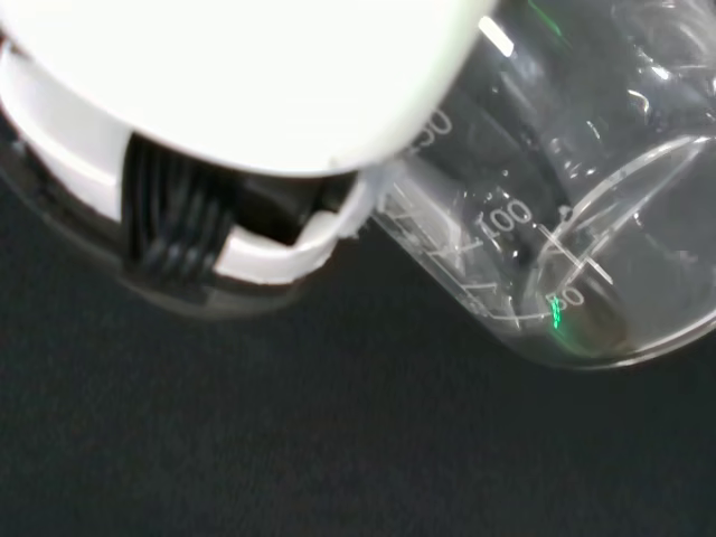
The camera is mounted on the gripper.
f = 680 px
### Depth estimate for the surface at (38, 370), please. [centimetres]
Roughly 23.8 centimetres from the viewpoint.

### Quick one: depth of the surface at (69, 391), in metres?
Close to 0.240 metres.

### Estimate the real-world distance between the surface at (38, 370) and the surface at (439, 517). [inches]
Roughly 6.1 inches.

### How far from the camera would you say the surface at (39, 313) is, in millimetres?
Roughly 237 millimetres.

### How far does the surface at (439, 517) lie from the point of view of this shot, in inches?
About 10.3 inches from the camera.

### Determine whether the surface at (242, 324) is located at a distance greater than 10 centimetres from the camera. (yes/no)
Yes.

